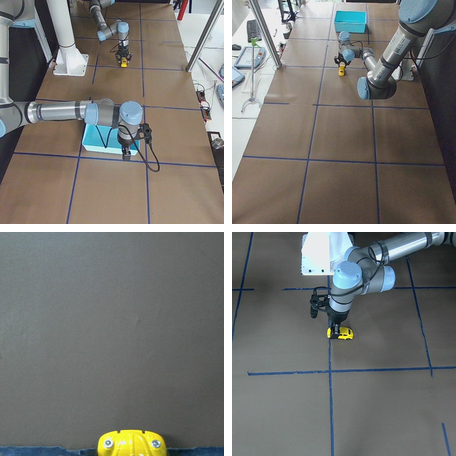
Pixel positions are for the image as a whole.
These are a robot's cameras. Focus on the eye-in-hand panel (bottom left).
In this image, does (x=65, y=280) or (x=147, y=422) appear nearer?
(x=147, y=422)

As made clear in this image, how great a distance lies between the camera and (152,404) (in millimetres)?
173

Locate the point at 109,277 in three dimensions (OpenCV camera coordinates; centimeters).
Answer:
(-0.2, -5.9, 19.3)

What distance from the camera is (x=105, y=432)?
17.4cm

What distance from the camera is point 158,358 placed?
7.02 inches

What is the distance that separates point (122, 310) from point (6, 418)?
135 millimetres

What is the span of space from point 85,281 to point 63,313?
0.035m

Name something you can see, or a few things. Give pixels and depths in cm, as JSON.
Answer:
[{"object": "toy car", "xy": [131, 444], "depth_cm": 14.0}]

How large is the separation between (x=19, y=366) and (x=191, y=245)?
7.23 inches

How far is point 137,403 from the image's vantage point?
0.573 ft

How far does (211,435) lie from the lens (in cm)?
16.5

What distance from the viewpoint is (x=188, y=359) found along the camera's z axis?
176 millimetres

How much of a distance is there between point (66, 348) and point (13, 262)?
0.098 meters

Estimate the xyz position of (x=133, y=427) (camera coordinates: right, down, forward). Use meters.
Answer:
(0.017, 0.067, 0.172)

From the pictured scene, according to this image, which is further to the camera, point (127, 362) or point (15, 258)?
point (15, 258)

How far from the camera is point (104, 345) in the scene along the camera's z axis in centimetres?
18.5

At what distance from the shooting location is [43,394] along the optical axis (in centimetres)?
18.4
